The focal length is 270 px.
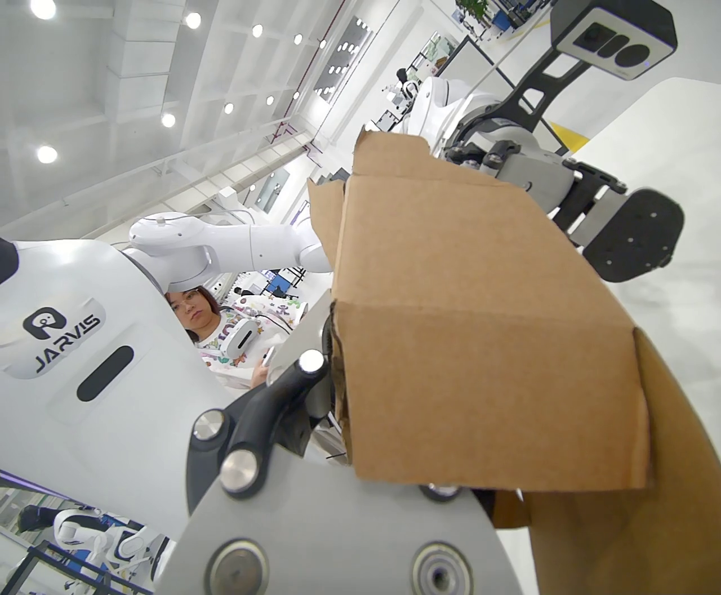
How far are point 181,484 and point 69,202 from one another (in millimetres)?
5127

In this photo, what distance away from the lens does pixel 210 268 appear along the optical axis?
50.6 cm

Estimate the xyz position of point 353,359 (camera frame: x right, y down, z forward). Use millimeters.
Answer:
(0, 18, 64)

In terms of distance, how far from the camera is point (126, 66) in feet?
10.932

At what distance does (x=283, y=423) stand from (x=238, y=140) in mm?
6937

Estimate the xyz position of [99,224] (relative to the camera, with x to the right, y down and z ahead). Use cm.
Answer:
(-412.3, -93.3, 411.5)

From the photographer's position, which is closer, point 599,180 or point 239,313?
point 599,180

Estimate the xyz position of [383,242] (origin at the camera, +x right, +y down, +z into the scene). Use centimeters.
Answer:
(0.9, -1.4, 8.9)

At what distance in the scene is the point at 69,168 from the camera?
3431mm

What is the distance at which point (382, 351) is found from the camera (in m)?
0.065

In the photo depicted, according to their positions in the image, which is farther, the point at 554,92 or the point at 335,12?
the point at 335,12

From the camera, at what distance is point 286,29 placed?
15.692 feet

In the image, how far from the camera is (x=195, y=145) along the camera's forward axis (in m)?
4.927

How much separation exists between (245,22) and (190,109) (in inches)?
64.22

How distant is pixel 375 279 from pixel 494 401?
1.65 inches

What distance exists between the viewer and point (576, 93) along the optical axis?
4.463ft

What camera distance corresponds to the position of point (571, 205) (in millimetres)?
175

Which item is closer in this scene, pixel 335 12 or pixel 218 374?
pixel 218 374

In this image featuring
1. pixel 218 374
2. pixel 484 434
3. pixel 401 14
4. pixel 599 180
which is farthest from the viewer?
pixel 401 14

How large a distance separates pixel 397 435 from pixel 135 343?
37.8cm

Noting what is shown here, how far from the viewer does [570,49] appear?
0.144 metres

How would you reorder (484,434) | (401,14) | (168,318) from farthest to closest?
(401,14), (168,318), (484,434)

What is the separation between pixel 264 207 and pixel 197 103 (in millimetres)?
2318
